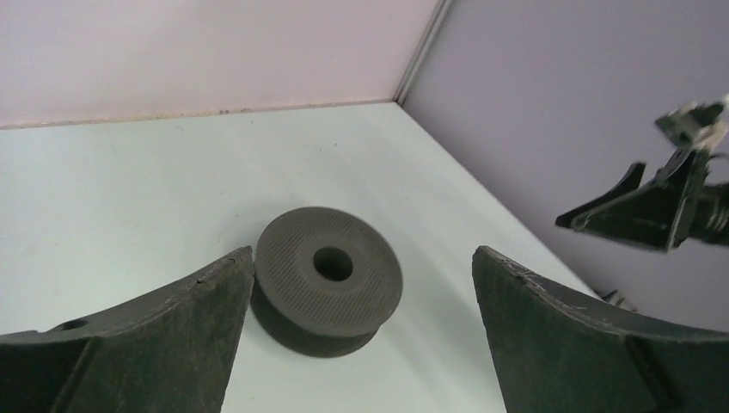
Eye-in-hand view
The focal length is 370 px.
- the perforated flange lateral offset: 1.8 inches left
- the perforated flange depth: 17.7 inches
